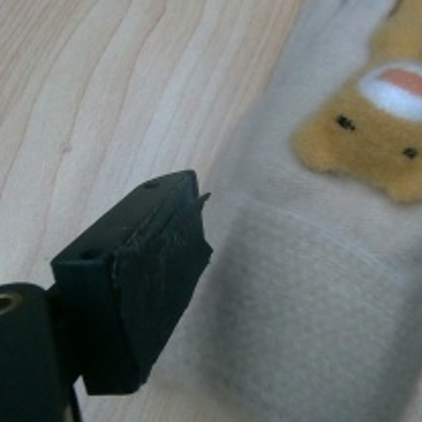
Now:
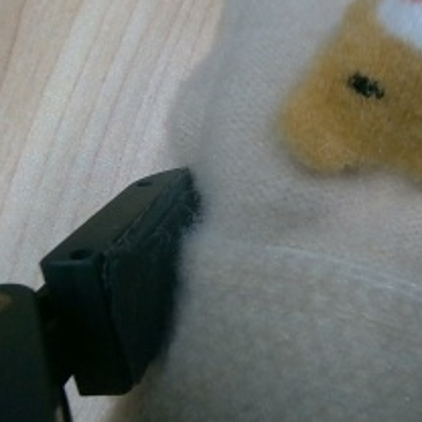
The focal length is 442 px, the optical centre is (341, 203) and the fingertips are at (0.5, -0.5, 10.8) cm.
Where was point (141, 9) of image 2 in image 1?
[214, 79]
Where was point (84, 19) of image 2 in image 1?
[173, 86]
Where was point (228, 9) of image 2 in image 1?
[276, 72]
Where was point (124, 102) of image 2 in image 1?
[200, 147]
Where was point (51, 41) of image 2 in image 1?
[150, 101]
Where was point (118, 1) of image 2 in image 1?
[197, 74]
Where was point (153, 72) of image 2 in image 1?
[221, 125]
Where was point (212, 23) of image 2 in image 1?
[263, 82]
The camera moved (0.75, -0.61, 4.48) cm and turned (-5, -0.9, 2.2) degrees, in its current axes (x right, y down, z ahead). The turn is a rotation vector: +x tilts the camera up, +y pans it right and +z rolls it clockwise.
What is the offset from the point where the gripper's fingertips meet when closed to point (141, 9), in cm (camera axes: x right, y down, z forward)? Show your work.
Match in image 1: (214, 79)
Lens distortion: small
With the camera's turn undone = (214, 79) rotated by (5, 0.9, -2.2) degrees = (212, 42)
Disparity in x = 212 - 141 = 71 px
Pixels from centre = 212 - 341 = -129 px
Depth = (focal length * move right - pixels from centre * move ahead) / disparity = (442 * 0.75 - (-129) * 4.48) / 71 = (331.5 - (-577.92)) / 71 = 909.42 / 71 = 12.8 cm
Right of the camera = (x - centre x) * depth / focal length = (141 - 341) * 12.8 / 442 = -5.8 cm
Down from the camera = (y - centre y) * depth / focal length = (9 - 203) * 12.8 / 442 = -5.6 cm
From the fingertips = (right, down, depth) - fingertips = (-5.8, -5.6, 12.8) - (0.5, -0.5, 10.8) = (-6.3, -5.1, 2.0) cm
Would the fingertips close on that exact spot? no
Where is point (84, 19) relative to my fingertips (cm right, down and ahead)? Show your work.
Match in image 1: (173, 86)
Lens distortion: small
With the camera's turn undone = (173, 86) rotated by (5, 0.9, -2.2) degrees = (171, 51)
Disparity in x = 171 - 84 = 87 px
Pixels from centre = 171 - 341 = -170 px
Depth = (focal length * move right - pixels from centre * move ahead) / disparity = (442 * 0.75 - (-170) * 4.48) / 87 = (331.5 - (-761.6)) / 87 = 1093.1 / 87 = 12.6 cm
Right of the camera: about -7.5 cm
Down from the camera: about -5.3 cm
From the fingertips = (right, down, depth) - fingertips = (-7.5, -5.3, 12.6) - (0.5, -0.5, 10.8) = (-8.0, -4.8, 1.8) cm
Would the fingertips close on that exact spot? no
